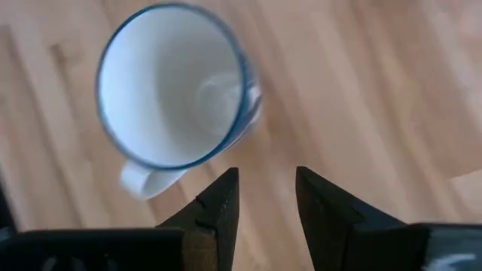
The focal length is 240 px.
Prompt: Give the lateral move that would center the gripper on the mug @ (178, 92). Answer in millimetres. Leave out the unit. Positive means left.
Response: +65

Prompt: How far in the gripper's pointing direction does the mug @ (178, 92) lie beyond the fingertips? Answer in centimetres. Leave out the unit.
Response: 10.1

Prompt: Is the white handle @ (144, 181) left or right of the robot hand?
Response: left

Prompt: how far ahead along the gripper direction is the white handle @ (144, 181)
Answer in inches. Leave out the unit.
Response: 1.0

